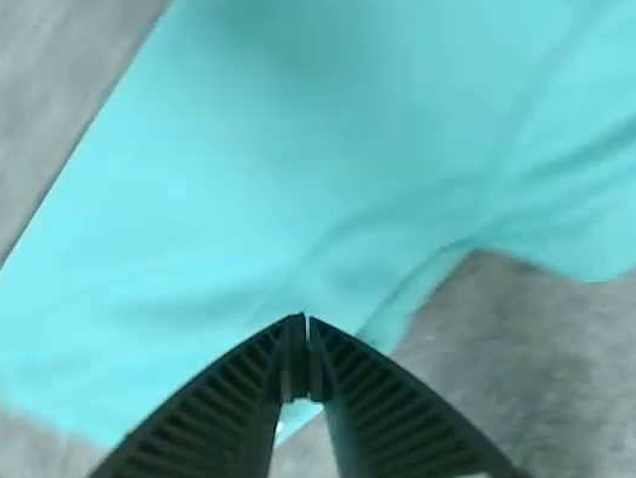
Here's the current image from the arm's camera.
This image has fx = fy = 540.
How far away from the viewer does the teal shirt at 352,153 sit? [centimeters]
Somewhere near 21.0 cm.
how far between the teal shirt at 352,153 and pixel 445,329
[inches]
That's roughly 3.4 in.
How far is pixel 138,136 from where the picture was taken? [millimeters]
I'd estimate 217 mm.
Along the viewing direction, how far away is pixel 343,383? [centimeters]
About 10.7 cm.
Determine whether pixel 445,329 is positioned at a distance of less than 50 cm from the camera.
yes
